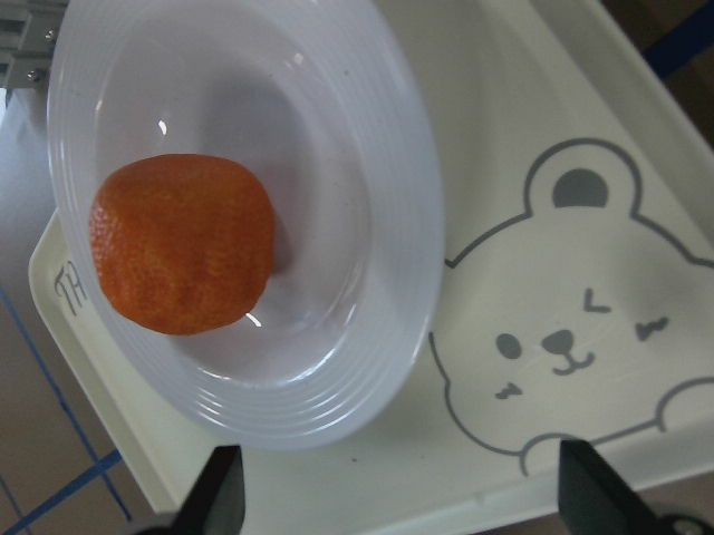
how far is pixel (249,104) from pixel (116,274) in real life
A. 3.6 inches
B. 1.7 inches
A

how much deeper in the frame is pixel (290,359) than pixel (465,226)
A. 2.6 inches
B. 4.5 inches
A

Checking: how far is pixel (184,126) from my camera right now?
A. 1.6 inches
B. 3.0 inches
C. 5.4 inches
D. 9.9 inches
D

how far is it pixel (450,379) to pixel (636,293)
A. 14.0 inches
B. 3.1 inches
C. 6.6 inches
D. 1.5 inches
B

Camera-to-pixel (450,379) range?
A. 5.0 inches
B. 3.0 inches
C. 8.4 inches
C

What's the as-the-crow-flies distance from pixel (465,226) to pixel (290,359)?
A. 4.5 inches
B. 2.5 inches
A

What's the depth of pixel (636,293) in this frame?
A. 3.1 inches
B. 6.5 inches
B

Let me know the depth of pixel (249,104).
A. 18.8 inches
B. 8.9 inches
B

